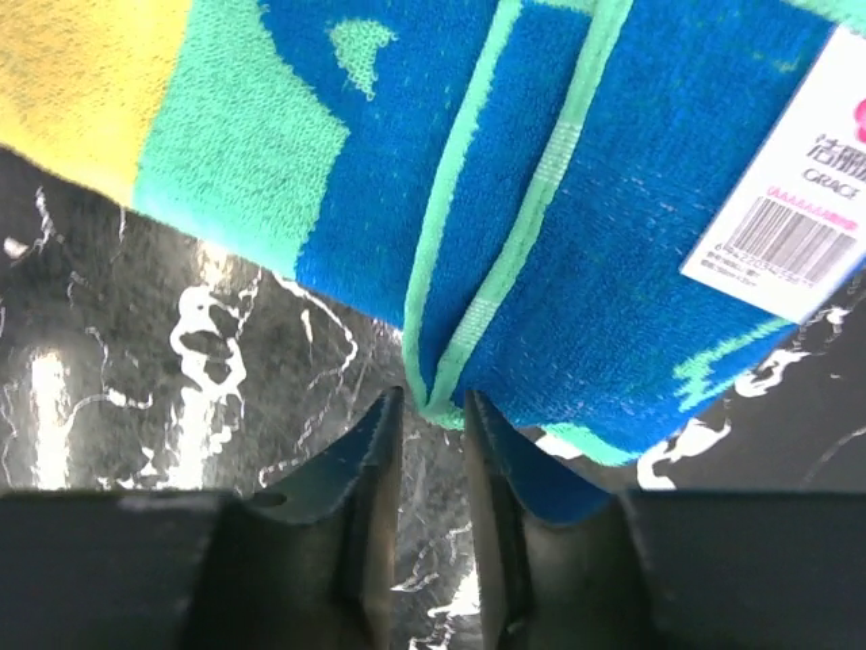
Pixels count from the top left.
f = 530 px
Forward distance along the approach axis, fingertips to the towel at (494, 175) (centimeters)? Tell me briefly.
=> The towel: 3.2 cm.
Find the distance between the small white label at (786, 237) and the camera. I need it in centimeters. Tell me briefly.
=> About 11.0 cm.
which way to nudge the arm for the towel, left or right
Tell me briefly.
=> right
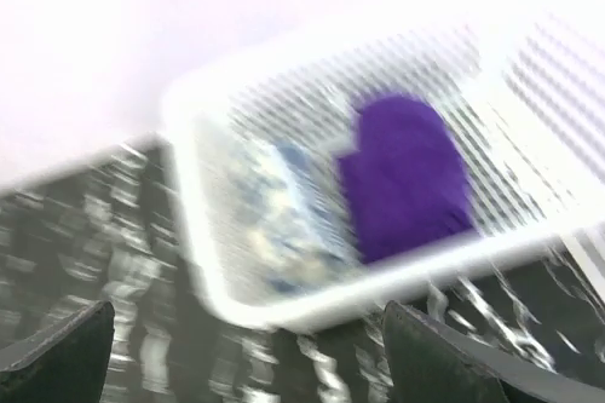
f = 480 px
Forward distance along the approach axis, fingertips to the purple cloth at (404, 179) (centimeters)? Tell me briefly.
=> The purple cloth: 18.8 cm.
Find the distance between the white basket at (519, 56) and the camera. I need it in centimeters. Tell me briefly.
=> About 43.3 cm.
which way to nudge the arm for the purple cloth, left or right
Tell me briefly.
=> right
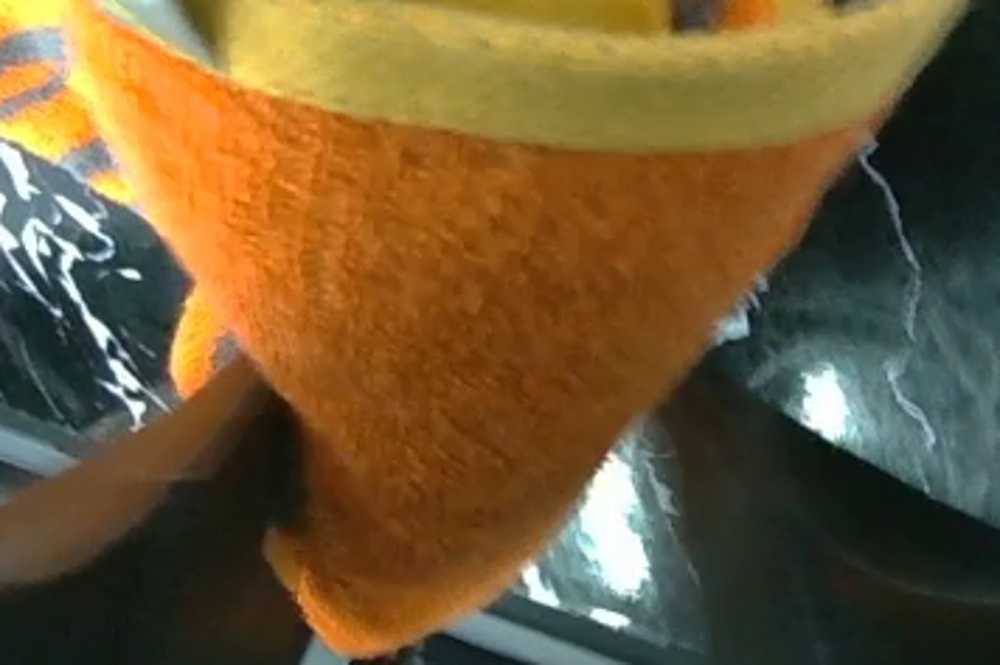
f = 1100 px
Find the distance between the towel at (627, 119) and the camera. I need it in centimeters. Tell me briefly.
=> About 7.4 cm.
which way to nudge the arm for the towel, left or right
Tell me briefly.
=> right
